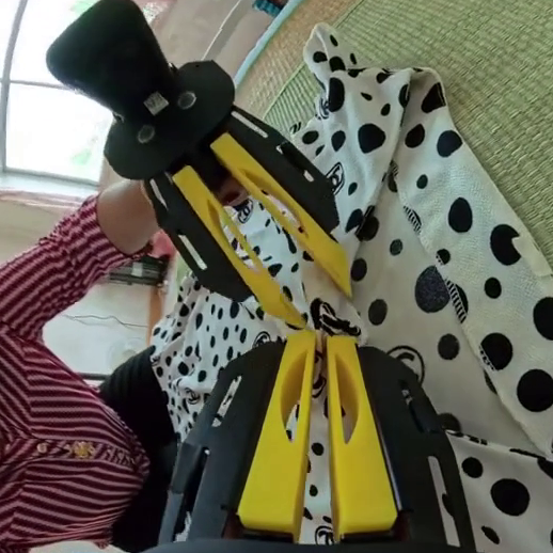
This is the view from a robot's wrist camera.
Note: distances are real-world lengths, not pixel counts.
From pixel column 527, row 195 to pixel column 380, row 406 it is fourteen centimetres.
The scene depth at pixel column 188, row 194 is sixteen centimetres.
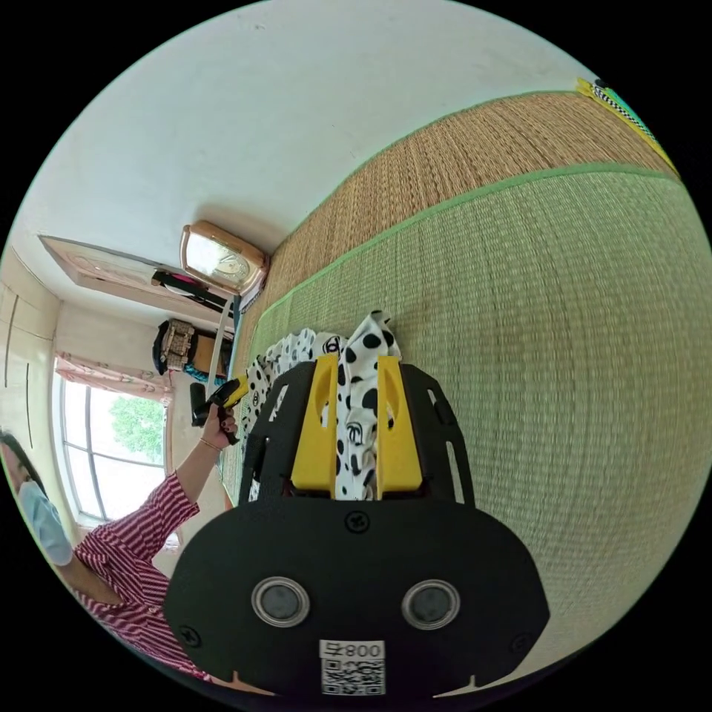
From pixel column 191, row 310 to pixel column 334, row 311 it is two hundred one centimetres.
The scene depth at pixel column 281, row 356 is forty-three centimetres.
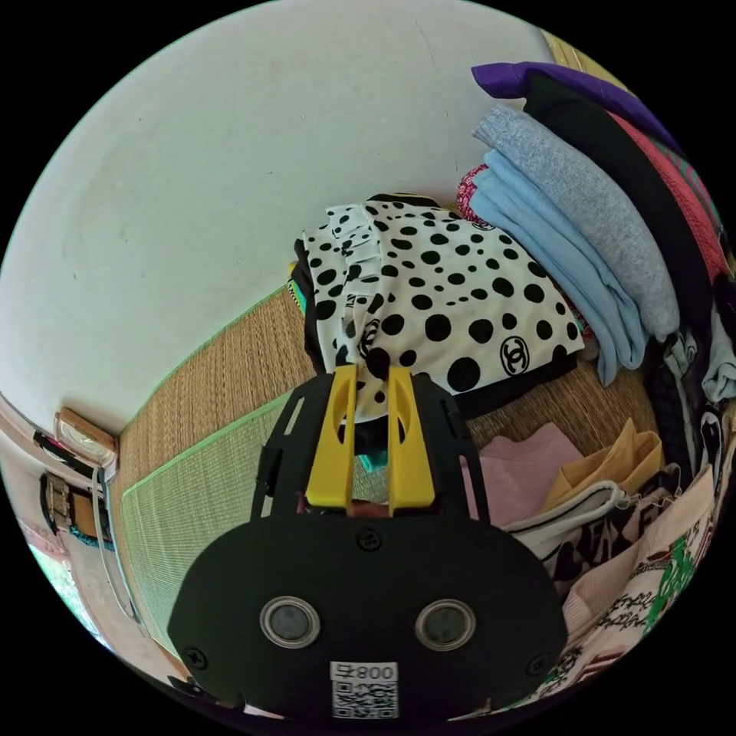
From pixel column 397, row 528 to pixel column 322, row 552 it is two centimetres.
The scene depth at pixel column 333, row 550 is four centimetres.
